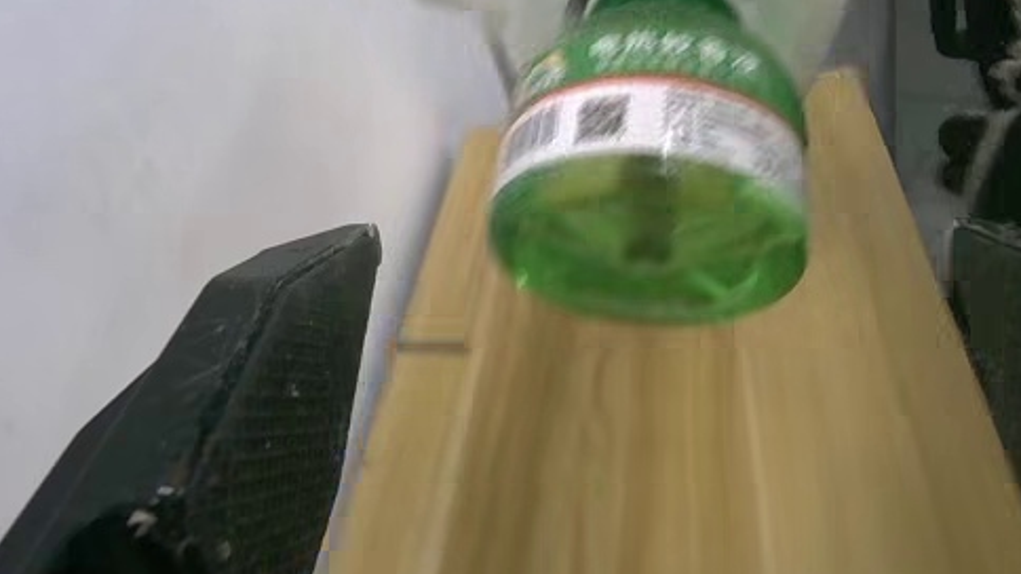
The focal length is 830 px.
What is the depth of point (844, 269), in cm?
44.7
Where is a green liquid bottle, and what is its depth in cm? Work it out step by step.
Position in the image: (602, 241)
Opposite edges: (503, 148), (802, 148)
Apparent size = 802 − 503 = 299 px
True size ≈ 3.5 cm
Distance from the camera = focal length × true size / apparent size = 830 × 3.5 / 299 = 9.7 cm
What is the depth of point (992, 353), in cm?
9.3
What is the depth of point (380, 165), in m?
0.50
